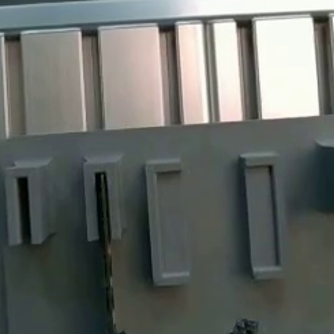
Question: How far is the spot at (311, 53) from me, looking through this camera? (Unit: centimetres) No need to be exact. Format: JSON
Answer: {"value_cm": 28}

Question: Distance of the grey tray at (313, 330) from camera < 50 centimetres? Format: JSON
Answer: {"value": true}

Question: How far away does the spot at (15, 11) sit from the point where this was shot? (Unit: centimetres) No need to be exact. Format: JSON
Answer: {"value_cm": 27}

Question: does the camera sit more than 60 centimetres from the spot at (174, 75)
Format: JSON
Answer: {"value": false}

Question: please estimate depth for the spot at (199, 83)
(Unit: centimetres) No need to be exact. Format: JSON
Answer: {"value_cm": 28}

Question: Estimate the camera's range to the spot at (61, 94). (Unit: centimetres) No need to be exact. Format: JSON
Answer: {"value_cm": 27}

